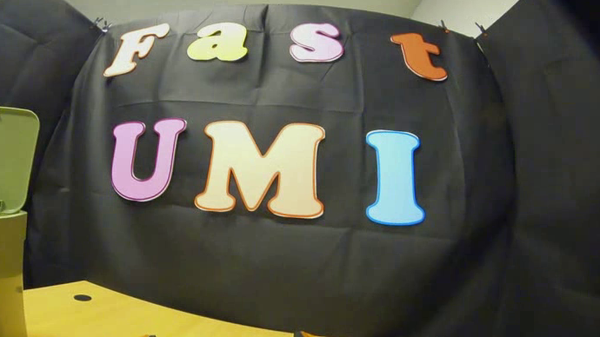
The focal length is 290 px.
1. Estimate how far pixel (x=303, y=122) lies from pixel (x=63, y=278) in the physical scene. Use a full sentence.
The straight-line distance between pixel (x=63, y=278) and pixel (x=303, y=122) is 1.100 metres.
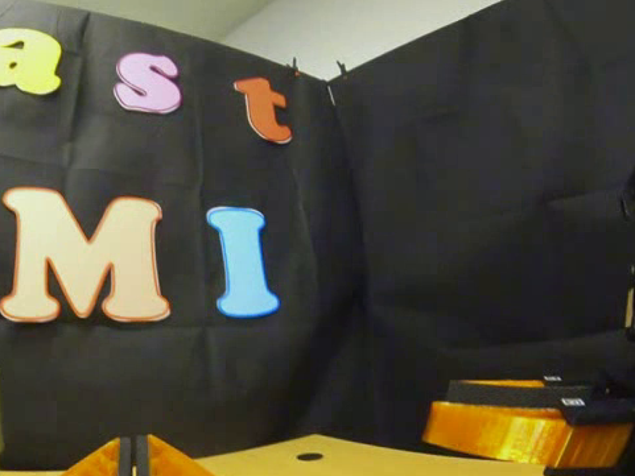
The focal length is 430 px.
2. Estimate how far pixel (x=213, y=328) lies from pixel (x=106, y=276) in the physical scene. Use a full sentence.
The straight-line distance between pixel (x=106, y=276) and pixel (x=213, y=328) is 0.263 metres.
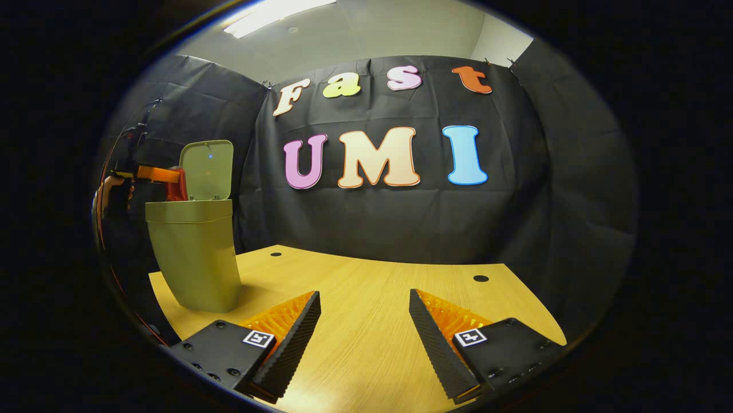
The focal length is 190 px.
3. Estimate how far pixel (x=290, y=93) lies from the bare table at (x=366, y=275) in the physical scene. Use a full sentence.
The straight-line distance between the bare table at (x=366, y=275) and pixel (x=290, y=93) is 1.282 metres.
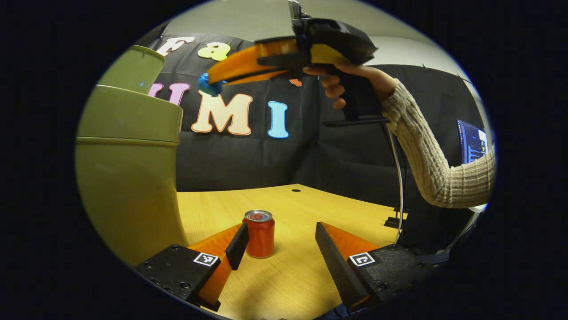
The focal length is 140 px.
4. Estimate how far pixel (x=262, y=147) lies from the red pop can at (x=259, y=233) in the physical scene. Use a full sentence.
The straight-line distance between the red pop can at (x=259, y=233) and pixel (x=262, y=147) is 0.702 metres.
